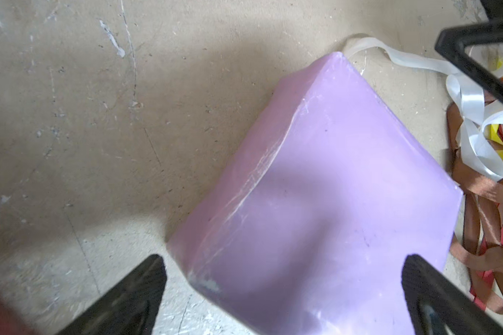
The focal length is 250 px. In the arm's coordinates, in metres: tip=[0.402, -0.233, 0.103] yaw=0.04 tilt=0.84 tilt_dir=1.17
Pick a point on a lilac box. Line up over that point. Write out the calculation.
Lilac box: at (317, 199)
Going straight down, the gripper lands at: (275, 263)
Offset right in the picture: about 0.021 m
Offset up in the picture: about 0.025 m
Picture right, in the arm's axes = (cos(yaw), sin(yaw)) = (cos(0.04), sin(0.04)) = (0.999, 0.040)
Picture up, in the arm's axes = (-sin(yaw), cos(yaw)) = (-0.040, 0.999)
Move = offset right * picture right + offset up * picture up = 0.021 * (0.999, 0.040) + 0.025 * (-0.040, 0.999) = (0.020, 0.026) m
Target = tip + move = (0.402, -0.233) + (0.020, 0.026) = (0.422, -0.207) m
Length of the move = sqrt(0.020^2 + 0.026^2) = 0.033 m
Lined up to begin with (within 0.02 m)? 0.033 >= 0.02, so no
